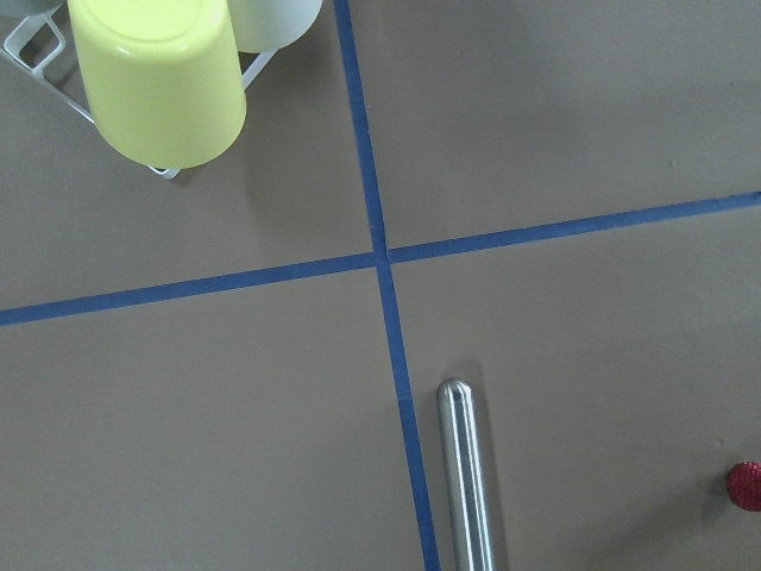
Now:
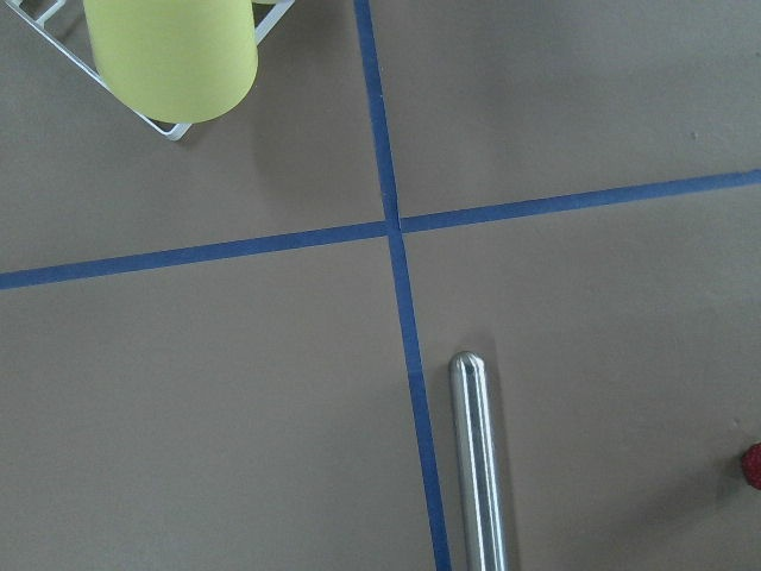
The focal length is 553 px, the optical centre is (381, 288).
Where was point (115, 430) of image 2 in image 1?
[114, 460]
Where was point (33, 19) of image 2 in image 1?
[32, 67]
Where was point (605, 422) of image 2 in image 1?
[591, 445]
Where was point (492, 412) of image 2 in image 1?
[481, 436]
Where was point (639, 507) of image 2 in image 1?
[626, 527]
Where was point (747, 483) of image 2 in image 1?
[731, 502]
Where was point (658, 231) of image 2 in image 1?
[638, 257]
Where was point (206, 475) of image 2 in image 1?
[202, 502]
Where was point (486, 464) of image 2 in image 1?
[475, 488]
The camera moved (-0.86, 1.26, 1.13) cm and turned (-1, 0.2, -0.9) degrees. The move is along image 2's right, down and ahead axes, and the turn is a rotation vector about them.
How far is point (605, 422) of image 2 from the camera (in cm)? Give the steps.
Match in image 1: (591, 445)
Lens distortion: small
Without the rotation = (591, 445) rotated by (1, -0.2, 0.9) degrees = (585, 438)
Shift in x = 585 - 605 = -20 px
Pixels from centre = 585 - 381 = 204 px
Depth = (focal length · move right - pixels from centre · move ahead) / shift = (553 · (-0.86) - 204 · 1.13) / (-20) = (-475.58 - 230.52) / (-20) = -706.1 / (-20) = 35.3 cm
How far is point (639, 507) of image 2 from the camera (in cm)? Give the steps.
Match in image 1: (626, 527)
Lens distortion: small
Without the rotation = (626, 527) rotated by (1, -0.2, 0.9) degrees = (618, 519)
Shift in x = 618 - 639 = -21 px
Pixels from centre = 618 - 381 = 237 px
Depth = (focal length · move right - pixels from centre · move ahead) / shift = (553 · (-0.86) - 237 · 1.13) / (-21) = (-475.58 - 267.81) / (-21) = -743.39 / (-21) = 35.4 cm
